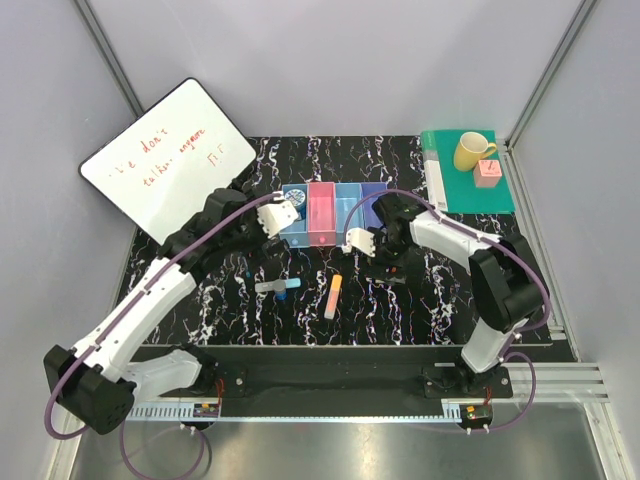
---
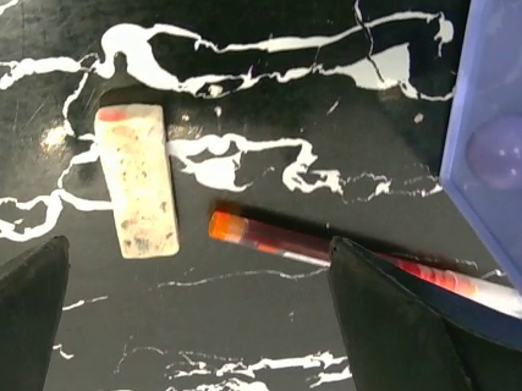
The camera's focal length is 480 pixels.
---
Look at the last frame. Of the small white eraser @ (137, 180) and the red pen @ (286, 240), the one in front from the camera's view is the small white eraser.
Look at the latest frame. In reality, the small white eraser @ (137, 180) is 0.020 m wide.
